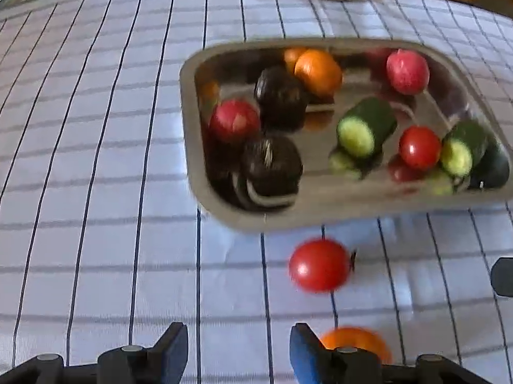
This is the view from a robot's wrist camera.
Prompt: How much jaw opening does the red tomato seen at (320,262) require? Roughly is fine.
Response: 0.04 m.

Prompt: What's the depth to the orange seen at (340,335)? Roughly is fine.
Response: 0.20 m.

Prompt: So how far is the orange seen at (340,335) from the red tomato seen at (320,262)? Roughly is fine.
Response: 0.04 m.

